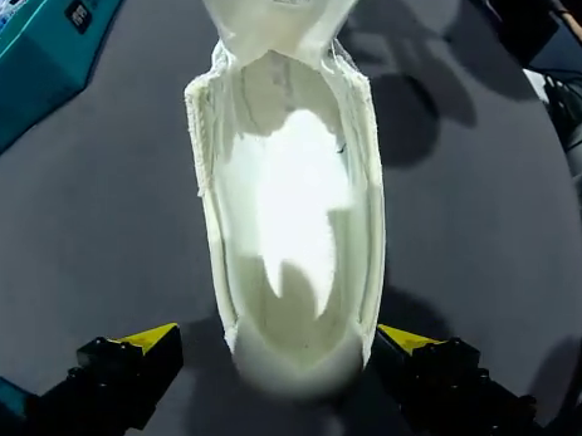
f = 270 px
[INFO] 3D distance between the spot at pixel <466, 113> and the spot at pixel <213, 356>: 31.9 centimeters
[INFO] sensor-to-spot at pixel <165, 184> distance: 20.8 centimeters
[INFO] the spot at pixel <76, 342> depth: 18.2 centimeters
